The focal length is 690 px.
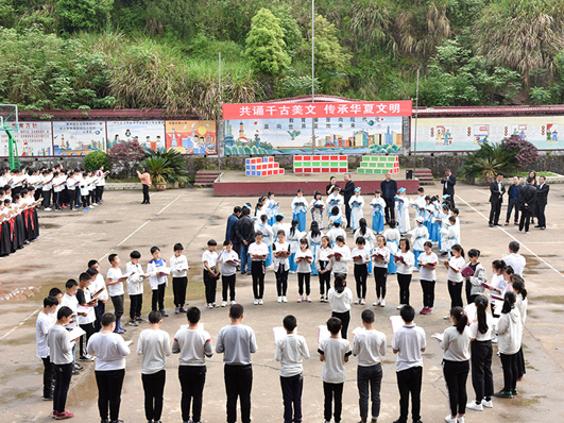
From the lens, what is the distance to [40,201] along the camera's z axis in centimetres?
2214

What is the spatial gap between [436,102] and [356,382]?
26.5 metres

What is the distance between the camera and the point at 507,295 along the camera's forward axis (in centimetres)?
812

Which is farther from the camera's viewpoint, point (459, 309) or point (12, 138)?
point (12, 138)

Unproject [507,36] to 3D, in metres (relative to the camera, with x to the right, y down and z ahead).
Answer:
(11.57, -8.98, 35.29)

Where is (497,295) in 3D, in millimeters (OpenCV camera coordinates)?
(2927, 1147, 9300)

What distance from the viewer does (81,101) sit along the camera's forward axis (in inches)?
1242

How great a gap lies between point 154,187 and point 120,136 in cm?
396

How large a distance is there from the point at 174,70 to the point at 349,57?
33.9 ft

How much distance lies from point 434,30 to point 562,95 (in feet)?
27.0

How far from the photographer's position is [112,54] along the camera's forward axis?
33.7 meters

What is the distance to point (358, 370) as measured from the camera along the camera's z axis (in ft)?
24.7

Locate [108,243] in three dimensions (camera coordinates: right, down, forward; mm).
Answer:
(-4362, 817, 17368)

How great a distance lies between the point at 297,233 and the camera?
1305cm

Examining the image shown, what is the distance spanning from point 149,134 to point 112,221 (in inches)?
392

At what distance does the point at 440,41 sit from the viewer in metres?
38.5

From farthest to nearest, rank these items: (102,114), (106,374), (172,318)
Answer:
(102,114)
(172,318)
(106,374)

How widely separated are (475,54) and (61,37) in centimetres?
2189

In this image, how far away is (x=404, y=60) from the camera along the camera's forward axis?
38.7 meters

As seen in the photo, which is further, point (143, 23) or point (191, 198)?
point (143, 23)

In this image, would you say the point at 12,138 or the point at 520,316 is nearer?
the point at 520,316

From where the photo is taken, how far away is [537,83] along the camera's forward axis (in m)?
35.0

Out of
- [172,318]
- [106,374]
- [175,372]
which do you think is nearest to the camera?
[106,374]
